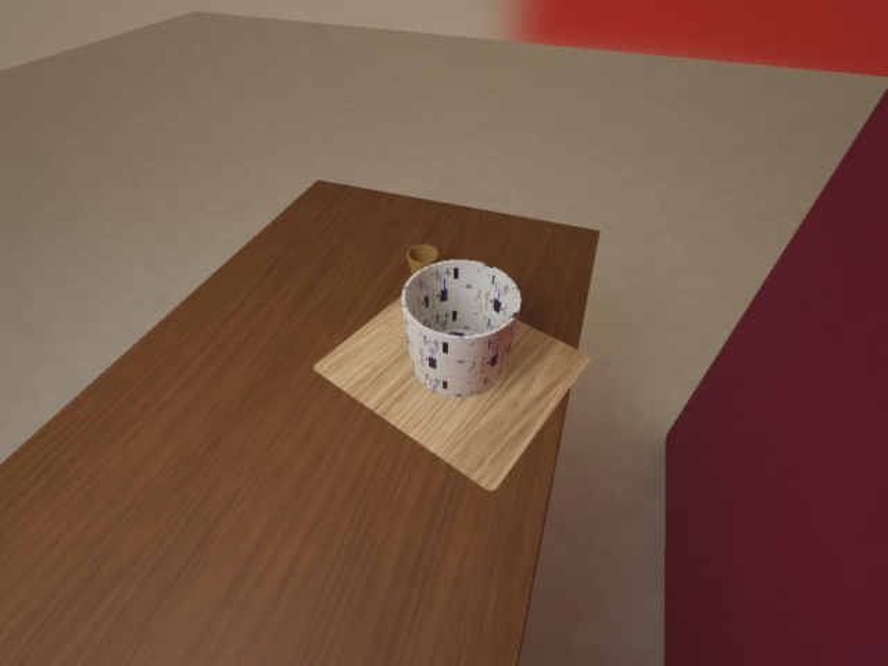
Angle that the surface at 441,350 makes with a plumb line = 2 degrees
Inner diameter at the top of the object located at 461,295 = 0.151 meters
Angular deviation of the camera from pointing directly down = 45 degrees
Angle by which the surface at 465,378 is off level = 85 degrees
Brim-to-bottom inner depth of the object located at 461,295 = 0.129 meters
